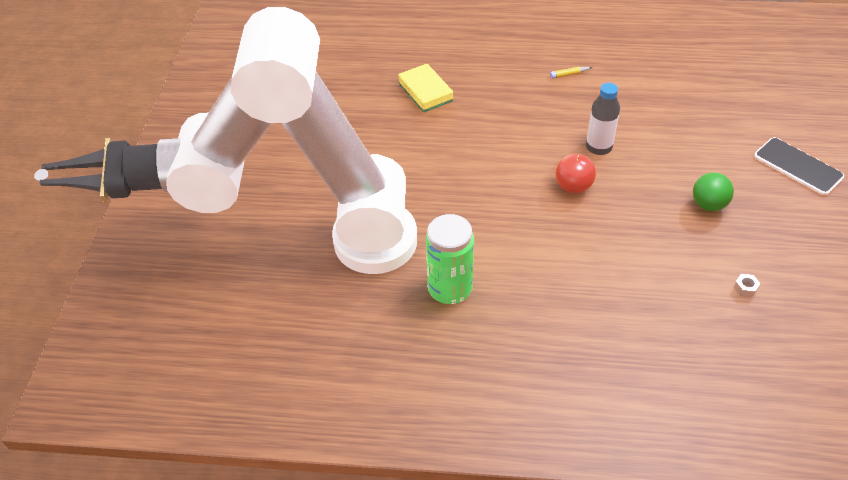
Operator: Tell me the distance from the viewpoint to the phone.
Robot: ~1.51 meters.
Operator: distance camera the sponge
Robot: ~1.66 meters.
Operator: how wide would u say the ball is
Robot: ~0.06 meters.
Operator: Tell me how far into the scene the bottle sits, measured from the camera.
Robot: ~1.50 meters.
